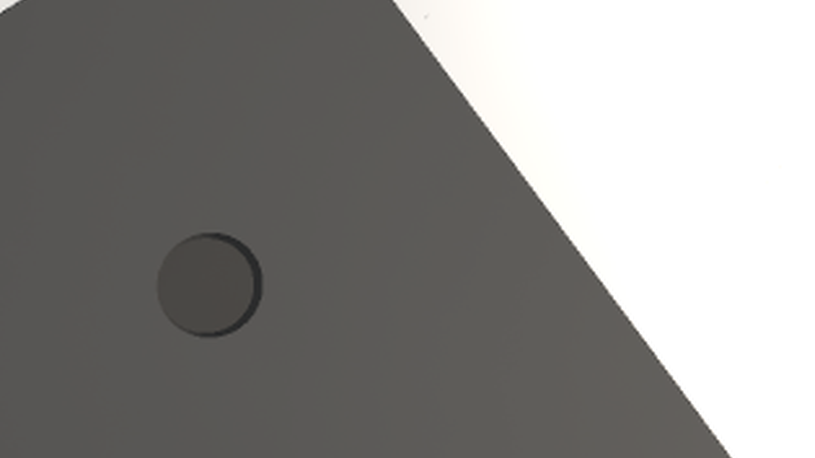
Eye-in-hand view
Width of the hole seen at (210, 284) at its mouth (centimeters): 2.0
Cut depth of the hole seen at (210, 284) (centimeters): 2.5
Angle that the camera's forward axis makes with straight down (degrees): 13
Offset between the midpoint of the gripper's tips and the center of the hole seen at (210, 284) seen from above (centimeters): 4.1
